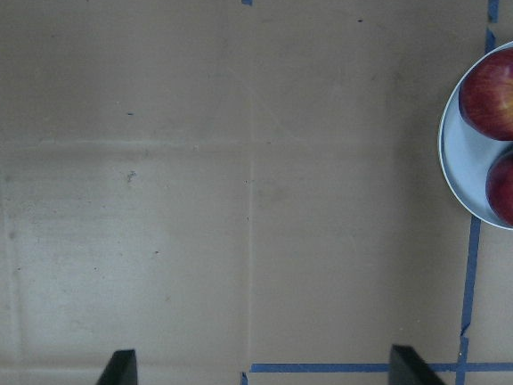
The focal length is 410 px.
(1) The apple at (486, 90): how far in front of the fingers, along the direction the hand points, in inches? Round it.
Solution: 8
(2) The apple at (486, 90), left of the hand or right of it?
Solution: right
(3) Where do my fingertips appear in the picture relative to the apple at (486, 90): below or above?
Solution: below
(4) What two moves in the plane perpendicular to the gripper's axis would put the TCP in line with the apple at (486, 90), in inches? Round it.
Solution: 8 right, then 5 up
